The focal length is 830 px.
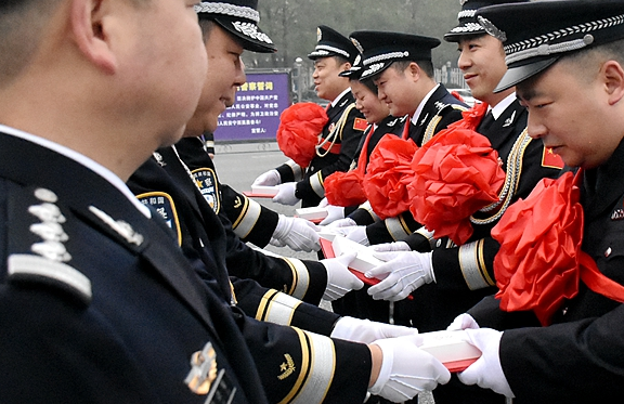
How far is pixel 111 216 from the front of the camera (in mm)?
1135

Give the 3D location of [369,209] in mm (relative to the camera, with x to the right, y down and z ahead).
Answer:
(387, 49, 5504)

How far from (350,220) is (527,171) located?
236 cm

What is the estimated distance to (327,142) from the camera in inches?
273

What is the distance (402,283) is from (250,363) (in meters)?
2.59

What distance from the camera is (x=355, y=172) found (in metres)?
5.50

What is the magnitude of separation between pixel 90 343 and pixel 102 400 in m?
0.06

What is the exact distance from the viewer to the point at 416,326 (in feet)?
15.1

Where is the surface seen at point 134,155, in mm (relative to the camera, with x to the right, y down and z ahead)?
(-261, -69, 1231)

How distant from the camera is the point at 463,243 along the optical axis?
363 centimetres

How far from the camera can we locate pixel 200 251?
212 cm

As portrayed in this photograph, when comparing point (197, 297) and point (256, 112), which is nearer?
point (197, 297)

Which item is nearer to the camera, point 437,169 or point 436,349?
point 436,349

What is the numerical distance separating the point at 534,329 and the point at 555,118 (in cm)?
60

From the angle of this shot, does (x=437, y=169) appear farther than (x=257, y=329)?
Yes

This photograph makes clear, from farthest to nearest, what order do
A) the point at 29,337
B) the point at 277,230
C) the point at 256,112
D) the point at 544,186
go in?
the point at 256,112
the point at 277,230
the point at 544,186
the point at 29,337

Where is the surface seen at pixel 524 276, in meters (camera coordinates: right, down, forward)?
(0.61, 0.21, 2.37)

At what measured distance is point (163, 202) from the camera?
2.21 m

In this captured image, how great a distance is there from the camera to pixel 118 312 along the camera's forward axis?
1.04m

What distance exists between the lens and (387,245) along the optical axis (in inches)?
171

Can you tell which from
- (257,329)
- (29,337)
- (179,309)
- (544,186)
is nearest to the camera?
(29,337)

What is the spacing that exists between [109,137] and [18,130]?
0.12m

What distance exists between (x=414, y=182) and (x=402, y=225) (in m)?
1.01
